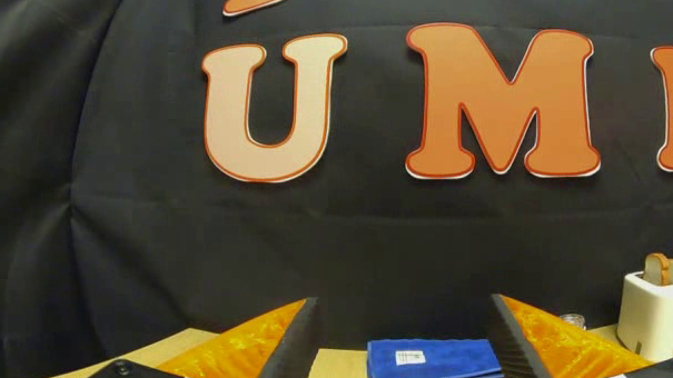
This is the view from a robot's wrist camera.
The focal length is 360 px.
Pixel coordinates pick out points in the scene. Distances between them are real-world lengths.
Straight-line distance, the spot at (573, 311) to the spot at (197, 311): 29.1 inches.
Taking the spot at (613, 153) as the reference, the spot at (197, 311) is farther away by 8.5 inches.
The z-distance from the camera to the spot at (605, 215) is 18.8 inches.
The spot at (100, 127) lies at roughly 26.6 inches from the camera.
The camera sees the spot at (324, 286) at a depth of 24.7 inches.
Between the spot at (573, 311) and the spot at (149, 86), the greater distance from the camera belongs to the spot at (149, 86).
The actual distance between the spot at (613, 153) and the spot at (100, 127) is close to 41.1 inches.
